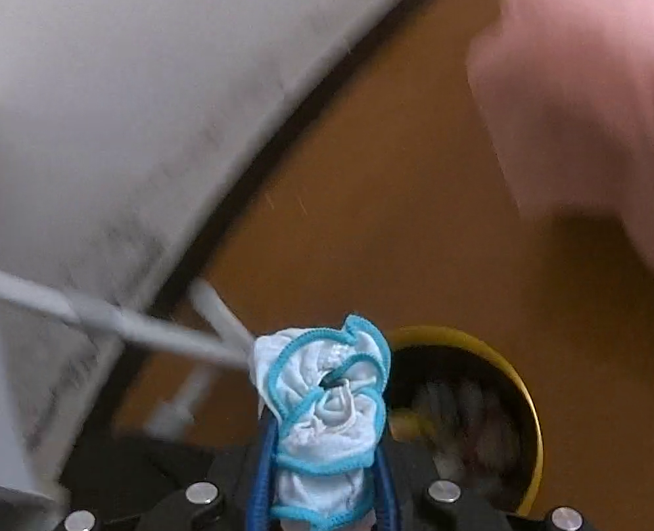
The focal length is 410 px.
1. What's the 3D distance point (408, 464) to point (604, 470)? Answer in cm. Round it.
54
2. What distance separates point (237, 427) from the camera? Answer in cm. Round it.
76
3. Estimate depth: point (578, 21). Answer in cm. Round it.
24
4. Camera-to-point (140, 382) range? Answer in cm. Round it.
93
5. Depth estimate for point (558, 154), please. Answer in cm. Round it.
32
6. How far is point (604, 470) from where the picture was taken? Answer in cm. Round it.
41
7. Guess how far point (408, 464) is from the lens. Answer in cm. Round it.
9
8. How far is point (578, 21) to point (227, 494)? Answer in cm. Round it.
38
